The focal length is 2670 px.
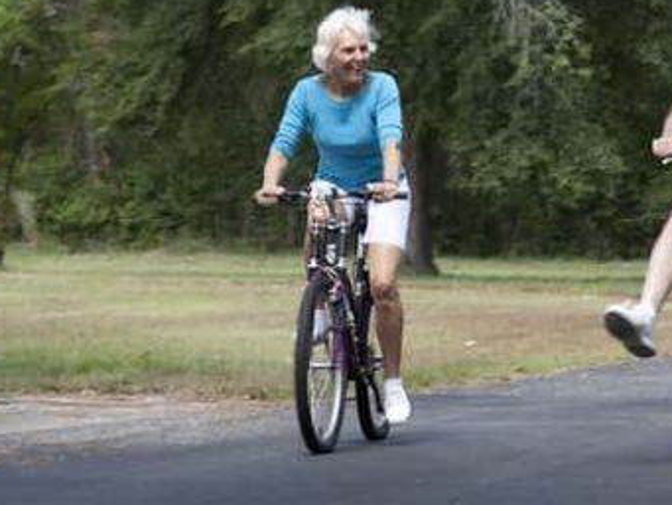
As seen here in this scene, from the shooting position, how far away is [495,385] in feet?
55.8

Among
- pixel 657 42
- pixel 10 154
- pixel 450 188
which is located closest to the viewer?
pixel 657 42

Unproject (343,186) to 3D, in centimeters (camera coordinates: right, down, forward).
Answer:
(3, -29, 1184)

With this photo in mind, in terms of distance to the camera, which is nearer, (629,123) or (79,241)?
(629,123)

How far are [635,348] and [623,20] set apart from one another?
1108 inches

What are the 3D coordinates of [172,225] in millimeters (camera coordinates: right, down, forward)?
(-4039, -658, 65961)

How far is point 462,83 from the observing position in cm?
3796

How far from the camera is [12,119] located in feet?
158

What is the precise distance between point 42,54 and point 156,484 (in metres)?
38.3

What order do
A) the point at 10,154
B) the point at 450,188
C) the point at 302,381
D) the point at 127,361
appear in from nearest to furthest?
the point at 302,381 → the point at 127,361 → the point at 10,154 → the point at 450,188

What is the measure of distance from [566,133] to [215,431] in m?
24.6

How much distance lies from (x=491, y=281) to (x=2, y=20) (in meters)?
9.94

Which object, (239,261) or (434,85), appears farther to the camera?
(239,261)

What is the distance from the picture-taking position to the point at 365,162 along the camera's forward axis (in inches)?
464

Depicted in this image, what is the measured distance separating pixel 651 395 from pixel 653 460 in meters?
4.65

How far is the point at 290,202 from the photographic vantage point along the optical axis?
11.5 m

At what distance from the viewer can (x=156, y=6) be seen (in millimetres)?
40577

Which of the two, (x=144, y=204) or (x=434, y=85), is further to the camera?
(x=144, y=204)

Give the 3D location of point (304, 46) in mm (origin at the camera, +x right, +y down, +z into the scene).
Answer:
(-439, -2866, 37085)

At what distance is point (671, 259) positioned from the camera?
1079cm

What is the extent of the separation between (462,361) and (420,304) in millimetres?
11532

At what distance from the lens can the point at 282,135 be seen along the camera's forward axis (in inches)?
462

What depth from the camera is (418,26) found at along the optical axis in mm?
38453
